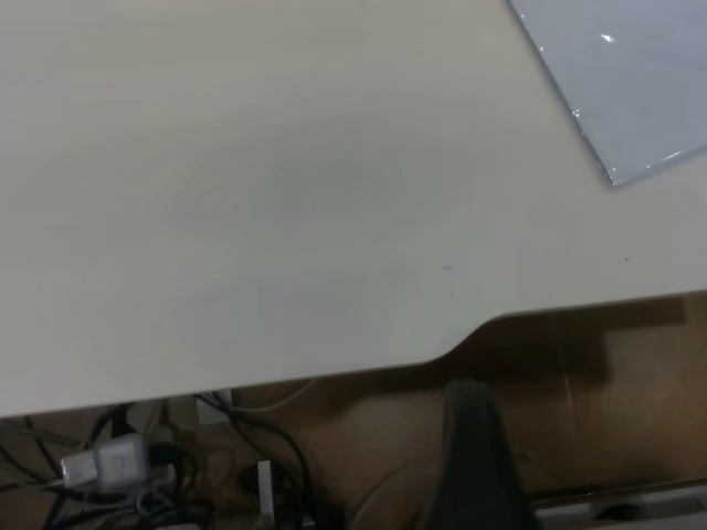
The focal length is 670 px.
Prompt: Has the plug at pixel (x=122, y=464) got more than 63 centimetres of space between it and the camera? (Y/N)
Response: Y

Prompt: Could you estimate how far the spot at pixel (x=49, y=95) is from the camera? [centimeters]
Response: The depth is 47.2 centimetres.

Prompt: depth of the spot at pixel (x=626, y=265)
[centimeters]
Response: Its depth is about 46.0 centimetres.

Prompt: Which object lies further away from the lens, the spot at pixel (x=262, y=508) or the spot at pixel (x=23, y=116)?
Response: The more distant is the spot at pixel (x=262, y=508).

